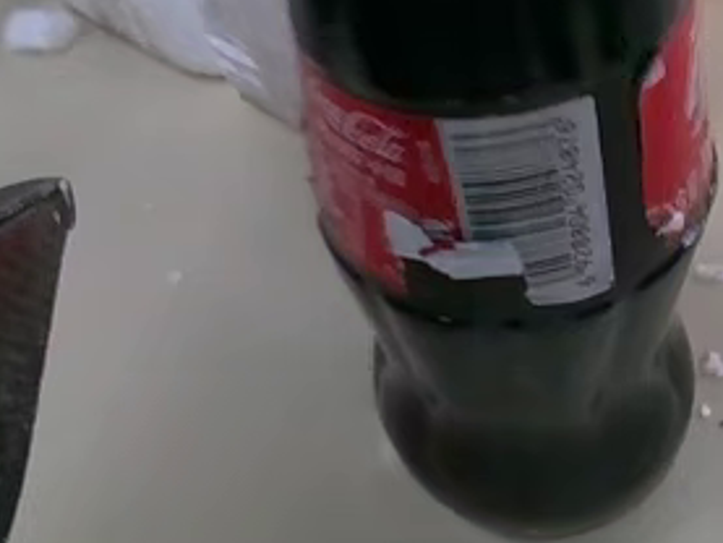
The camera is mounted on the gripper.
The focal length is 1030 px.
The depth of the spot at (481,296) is 13.4 cm.
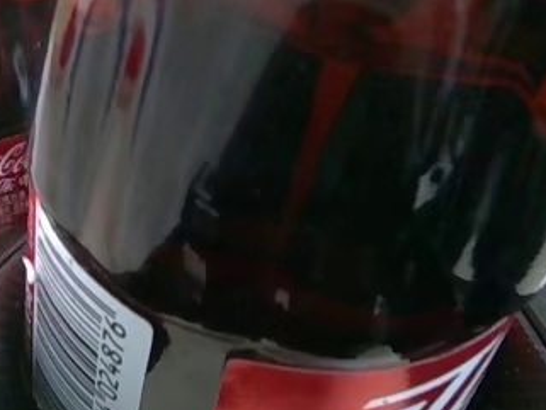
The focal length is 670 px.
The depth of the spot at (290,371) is 5.7 cm.
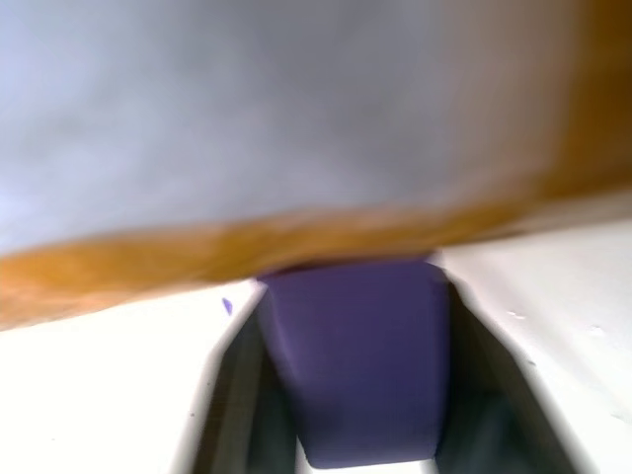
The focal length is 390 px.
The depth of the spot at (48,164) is 7.8 cm.
